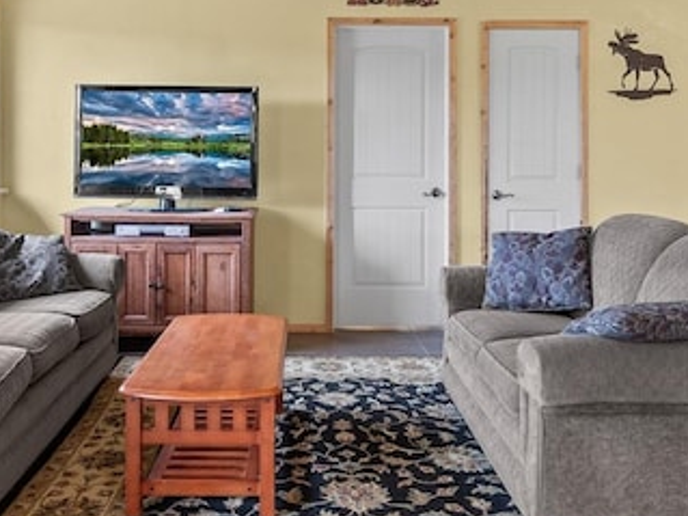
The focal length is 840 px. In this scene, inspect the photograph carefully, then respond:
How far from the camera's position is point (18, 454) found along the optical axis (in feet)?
9.27

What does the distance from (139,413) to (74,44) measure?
3677mm

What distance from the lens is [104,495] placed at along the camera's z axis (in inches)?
114

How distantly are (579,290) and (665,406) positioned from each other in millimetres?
1407

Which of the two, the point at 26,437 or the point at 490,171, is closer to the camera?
the point at 26,437

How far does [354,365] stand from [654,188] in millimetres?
2576

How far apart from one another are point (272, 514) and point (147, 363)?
718 millimetres

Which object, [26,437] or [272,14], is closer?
[26,437]

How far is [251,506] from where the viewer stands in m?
2.82

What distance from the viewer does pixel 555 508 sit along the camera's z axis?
2.44 m

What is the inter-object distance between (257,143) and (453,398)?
8.03ft

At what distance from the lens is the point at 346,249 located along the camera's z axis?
5.89 meters

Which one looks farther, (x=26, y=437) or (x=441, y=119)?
(x=441, y=119)

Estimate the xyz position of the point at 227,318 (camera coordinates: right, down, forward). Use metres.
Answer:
(-0.53, 0.28, 3.83)

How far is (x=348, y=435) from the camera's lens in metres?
3.55

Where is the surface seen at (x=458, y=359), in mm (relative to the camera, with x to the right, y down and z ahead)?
(501, 445, 3722)

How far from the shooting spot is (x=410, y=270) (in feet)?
19.4

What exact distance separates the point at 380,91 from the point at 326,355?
192 centimetres

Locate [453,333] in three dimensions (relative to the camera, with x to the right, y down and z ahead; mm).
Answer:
(492, 338, 3794)

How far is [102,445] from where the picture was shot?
3404 mm

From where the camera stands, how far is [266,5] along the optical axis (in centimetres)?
565
